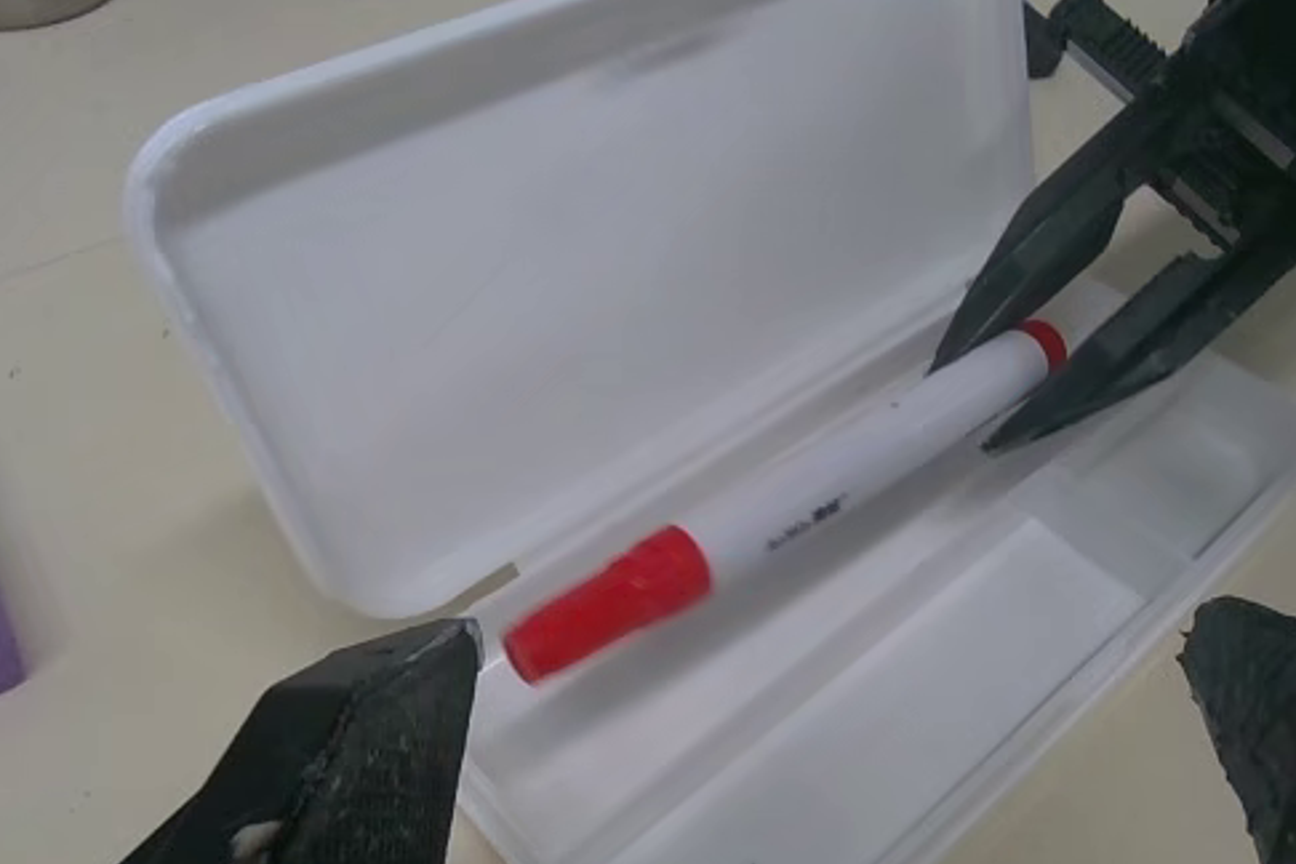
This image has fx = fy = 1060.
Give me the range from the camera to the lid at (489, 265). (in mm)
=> Close to 177 millimeters.
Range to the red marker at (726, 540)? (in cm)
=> About 19.4 centimeters from the camera.
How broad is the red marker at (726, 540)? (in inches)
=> Somewhere near 0.6 inches.
